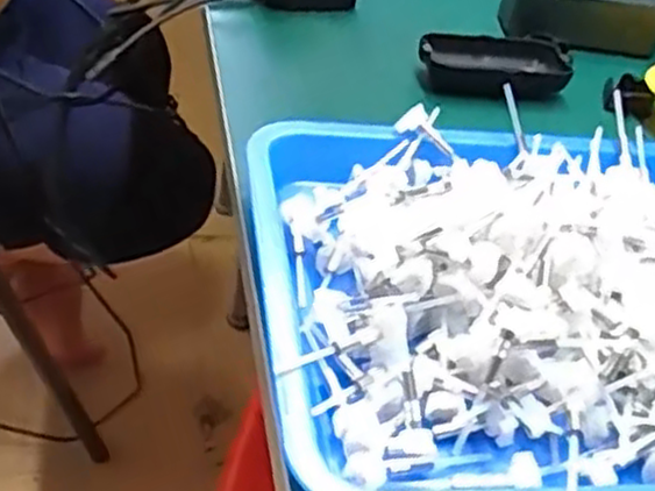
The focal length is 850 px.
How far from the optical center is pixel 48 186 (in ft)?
2.81

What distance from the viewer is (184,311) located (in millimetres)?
1360

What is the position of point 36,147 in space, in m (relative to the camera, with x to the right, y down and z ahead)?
(-0.279, -0.094, 0.805)

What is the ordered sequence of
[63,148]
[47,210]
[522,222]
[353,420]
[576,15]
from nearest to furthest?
[353,420], [522,222], [576,15], [63,148], [47,210]

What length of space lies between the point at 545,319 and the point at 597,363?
2.9cm

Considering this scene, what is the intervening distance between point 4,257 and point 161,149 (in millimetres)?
376

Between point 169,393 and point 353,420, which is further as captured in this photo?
point 169,393

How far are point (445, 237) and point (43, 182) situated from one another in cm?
56.4

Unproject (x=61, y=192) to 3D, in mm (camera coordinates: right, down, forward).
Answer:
(-275, -55, 872)

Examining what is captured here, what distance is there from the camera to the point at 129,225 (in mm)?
984

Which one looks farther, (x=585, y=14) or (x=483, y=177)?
(x=585, y=14)

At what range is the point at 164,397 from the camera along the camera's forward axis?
4.244ft

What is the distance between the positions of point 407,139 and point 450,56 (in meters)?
0.15

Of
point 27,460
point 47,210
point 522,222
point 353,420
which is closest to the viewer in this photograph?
point 353,420

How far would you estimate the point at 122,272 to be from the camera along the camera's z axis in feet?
4.38

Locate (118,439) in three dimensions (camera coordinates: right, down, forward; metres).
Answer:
(-0.302, 0.279, 1.234)

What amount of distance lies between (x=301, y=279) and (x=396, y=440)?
11.2 centimetres

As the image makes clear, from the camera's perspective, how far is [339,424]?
0.36 metres

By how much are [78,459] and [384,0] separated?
79.2cm

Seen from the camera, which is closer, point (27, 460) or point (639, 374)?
point (639, 374)

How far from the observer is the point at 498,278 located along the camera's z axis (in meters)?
0.40

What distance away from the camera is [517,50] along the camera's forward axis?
0.66m

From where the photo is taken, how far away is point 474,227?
1.344ft
